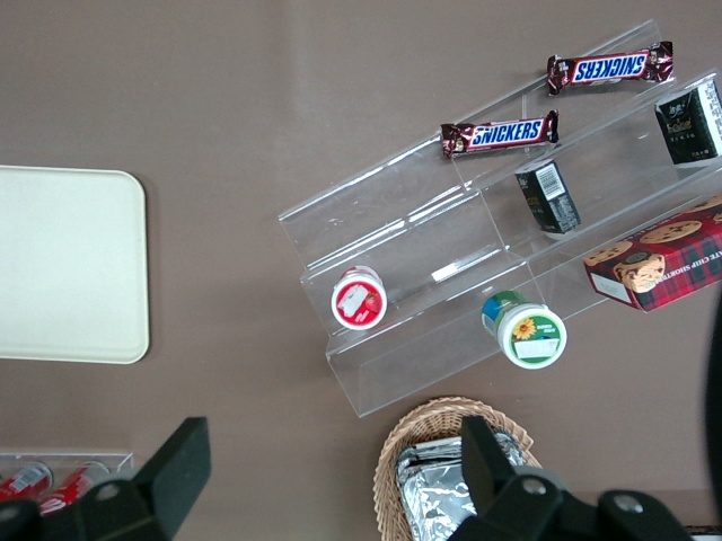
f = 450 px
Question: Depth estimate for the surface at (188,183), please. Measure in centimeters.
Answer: 56 centimeters.

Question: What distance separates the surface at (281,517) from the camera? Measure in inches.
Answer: Roughly 25 inches.

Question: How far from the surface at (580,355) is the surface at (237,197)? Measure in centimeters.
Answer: The distance is about 49 centimeters.

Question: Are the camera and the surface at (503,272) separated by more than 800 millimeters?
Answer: nope

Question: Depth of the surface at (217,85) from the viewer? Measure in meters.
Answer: The camera is 0.54 meters from the surface at (217,85).

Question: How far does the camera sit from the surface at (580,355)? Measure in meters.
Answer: 0.59 meters, roughly.

